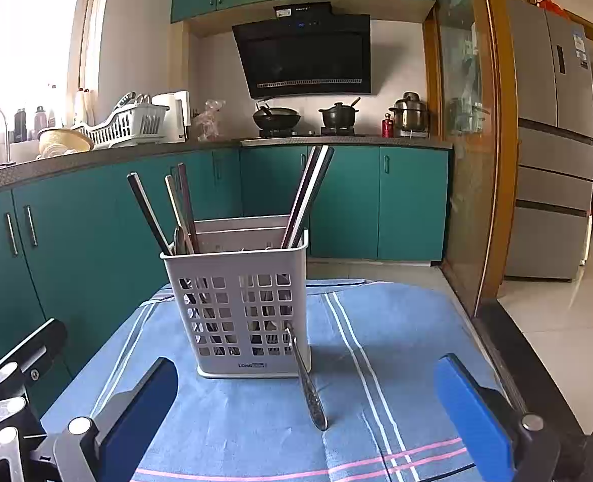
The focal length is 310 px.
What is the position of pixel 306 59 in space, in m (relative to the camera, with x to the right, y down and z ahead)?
(0.054, -1.242, 1.869)

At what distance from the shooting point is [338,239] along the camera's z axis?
1891mm

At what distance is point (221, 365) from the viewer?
0.327 meters

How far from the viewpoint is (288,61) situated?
189.2 centimetres

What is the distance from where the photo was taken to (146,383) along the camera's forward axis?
85mm

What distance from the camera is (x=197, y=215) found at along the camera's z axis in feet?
4.473

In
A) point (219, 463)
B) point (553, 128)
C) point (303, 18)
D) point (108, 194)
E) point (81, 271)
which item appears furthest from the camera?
point (303, 18)

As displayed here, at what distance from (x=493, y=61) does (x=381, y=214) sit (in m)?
1.097

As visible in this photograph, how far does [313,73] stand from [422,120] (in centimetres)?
81.3

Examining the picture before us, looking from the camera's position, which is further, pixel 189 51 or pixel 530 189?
pixel 189 51

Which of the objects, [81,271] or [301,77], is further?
[301,77]

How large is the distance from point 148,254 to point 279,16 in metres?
1.783

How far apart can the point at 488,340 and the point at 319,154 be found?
1.176m

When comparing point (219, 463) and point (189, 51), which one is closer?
point (219, 463)

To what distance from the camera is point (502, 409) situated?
6.5cm

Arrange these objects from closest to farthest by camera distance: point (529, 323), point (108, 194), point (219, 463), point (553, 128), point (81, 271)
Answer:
point (219, 463)
point (81, 271)
point (108, 194)
point (529, 323)
point (553, 128)

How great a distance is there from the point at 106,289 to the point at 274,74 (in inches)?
71.78

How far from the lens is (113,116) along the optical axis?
971mm

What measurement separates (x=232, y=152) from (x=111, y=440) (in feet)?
5.845

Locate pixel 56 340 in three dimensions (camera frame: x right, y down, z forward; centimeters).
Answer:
(-12.1, 4.6, 11.5)

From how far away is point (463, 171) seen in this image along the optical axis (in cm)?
145.7

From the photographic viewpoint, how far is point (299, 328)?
11.93 inches

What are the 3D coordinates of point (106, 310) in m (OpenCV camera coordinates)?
(-0.564, 0.192, 0.782)
